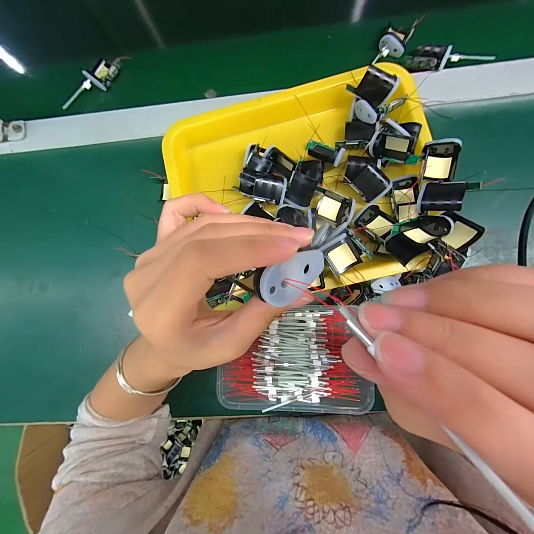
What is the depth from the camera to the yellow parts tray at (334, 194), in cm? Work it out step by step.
Opposite edges: (161, 157), (457, 157)
True size across the line of sight ≈ 37.2 cm
Size in the image = 457 - 161 = 296 px
Focal length ≈ 230 px
Depth = focal length · true size / size in the image = 230 · 37.2 / 296 = 28.9 cm
